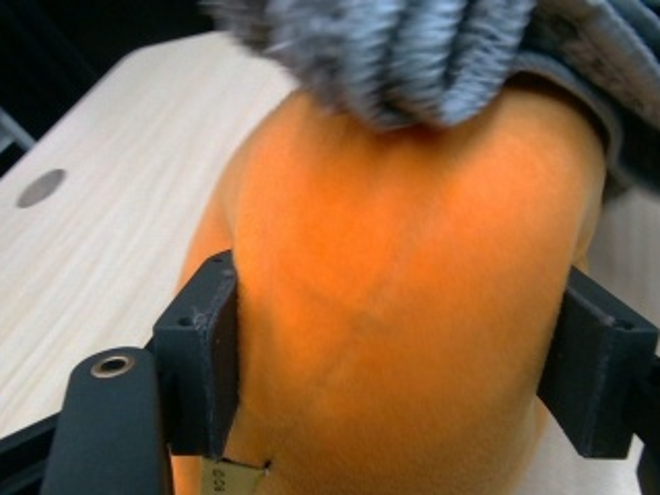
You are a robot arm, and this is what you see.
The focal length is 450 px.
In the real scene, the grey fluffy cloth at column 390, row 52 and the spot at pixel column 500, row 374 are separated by 0.055 m, point to point.
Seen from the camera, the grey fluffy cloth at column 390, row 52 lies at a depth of 0.065 m.
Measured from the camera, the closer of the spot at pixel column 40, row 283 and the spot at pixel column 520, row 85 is the spot at pixel column 520, row 85.
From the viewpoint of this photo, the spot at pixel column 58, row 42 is 1.441 m away.
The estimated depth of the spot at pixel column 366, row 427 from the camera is 0.074 m.
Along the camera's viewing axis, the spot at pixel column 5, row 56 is 1.697 m out.
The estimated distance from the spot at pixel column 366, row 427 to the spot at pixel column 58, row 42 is 1.759 m.
